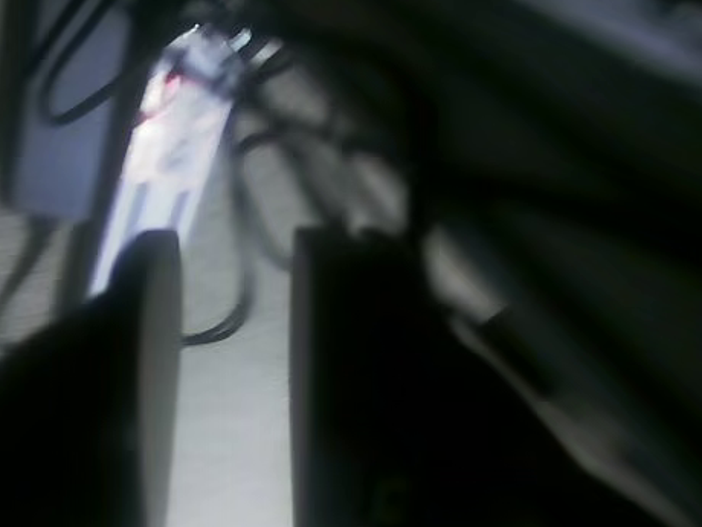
Need depth of the spot at (113, 148) from the camera. Measure in centimetres. Format: JSON
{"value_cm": 55.0}
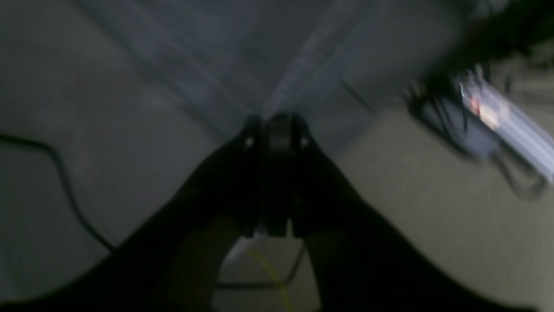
Need depth of the power strip at (505, 123) from the camera. Measure in centimetres. Format: JSON
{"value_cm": 69.7}
